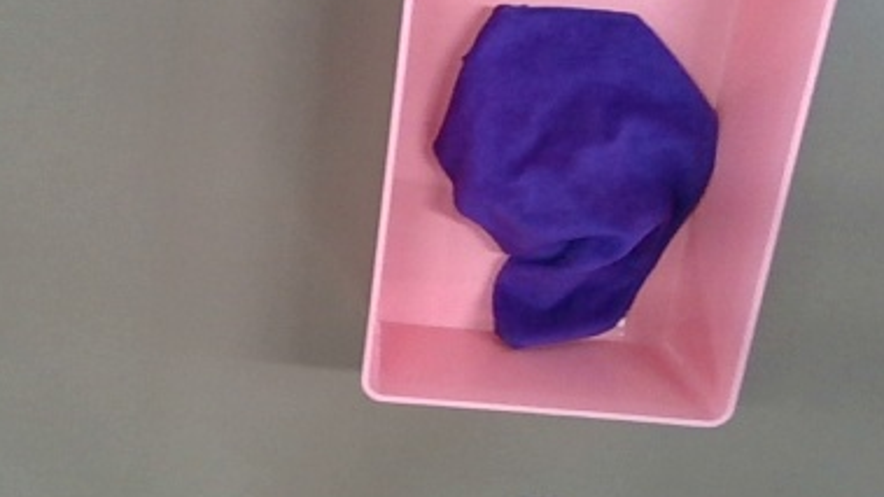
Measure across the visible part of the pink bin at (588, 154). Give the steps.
Real size ≈ 25.0 cm
Edges: (389, 132), (788, 176)
Size in the image = √((788 − 389)² + (176 − 132)²) = 401 px
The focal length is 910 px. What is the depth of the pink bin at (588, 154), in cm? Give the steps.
Distance = focal length × real size / size in the image = 910 × 25.0 / 401 = 56.7 cm
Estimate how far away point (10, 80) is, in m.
0.62
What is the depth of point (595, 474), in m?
0.70
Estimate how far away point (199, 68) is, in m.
0.61
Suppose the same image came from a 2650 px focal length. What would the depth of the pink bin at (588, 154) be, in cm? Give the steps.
Distance = focal length × real size / size in the image = 2650 × 25.0 / 401 = 165.2 cm
